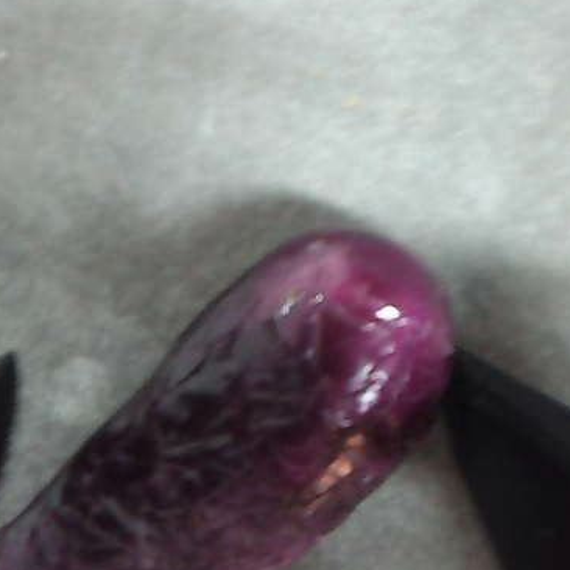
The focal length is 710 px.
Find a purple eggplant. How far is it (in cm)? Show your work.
Location: (290, 399)
Edge pixels: (141, 388), (311, 546)
Apparent size = √((311 - 141)² + (546 - 388)²) = 232 px
Physical size ≈ 3.9 cm
Distance = focal length × physical size / apparent size = 710 × 3.9 / 232 = 11.9 cm
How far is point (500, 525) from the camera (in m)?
0.110
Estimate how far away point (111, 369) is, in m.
0.159
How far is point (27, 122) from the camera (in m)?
0.170
